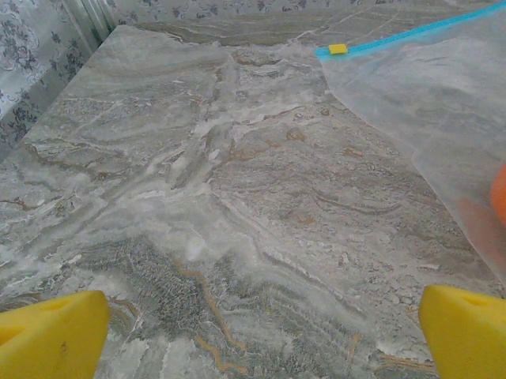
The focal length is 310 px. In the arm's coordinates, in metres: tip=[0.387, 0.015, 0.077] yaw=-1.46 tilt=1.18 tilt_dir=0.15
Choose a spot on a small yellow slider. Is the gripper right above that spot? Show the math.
Small yellow slider: pixel (337, 49)
Spot straight below the gripper: (273, 357)
Gap right in the picture ≈ 0.070 m
Gap up in the picture ≈ 0.262 m
Picture right, in the arm's axes = (cos(yaw), sin(yaw)) = (cos(-1.46), sin(-1.46)) = (0.111, -0.994)
Picture up, in the arm's axes = (-sin(yaw), cos(yaw)) = (0.994, 0.111)
Move = gap right * picture right + gap up * picture up = 0.070 * (0.111, -0.994) + 0.262 * (0.994, 0.111) = (0.268, -0.040) m
New position = tip + move = (0.387, 0.015) + (0.268, -0.040) = (0.655, -0.025) m
Distance to move = sqrt(0.268^2 + (-0.040)^2) = 0.271 m
Lined up (within 0.02 m)? 0.271 >= 0.02, so no
